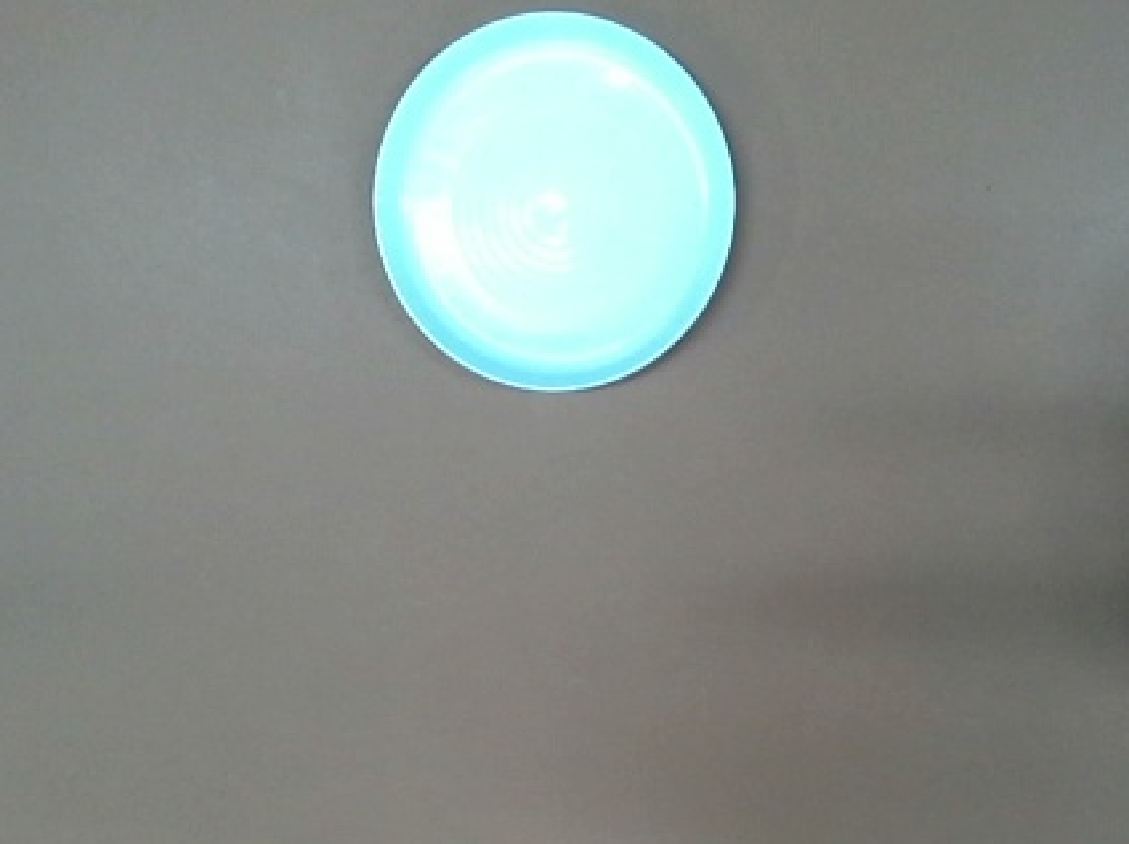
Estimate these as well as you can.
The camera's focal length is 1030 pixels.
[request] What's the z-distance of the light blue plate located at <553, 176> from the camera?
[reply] I'd estimate 53.3 cm.
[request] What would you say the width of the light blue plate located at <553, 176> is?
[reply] Approximately 18.5 cm.
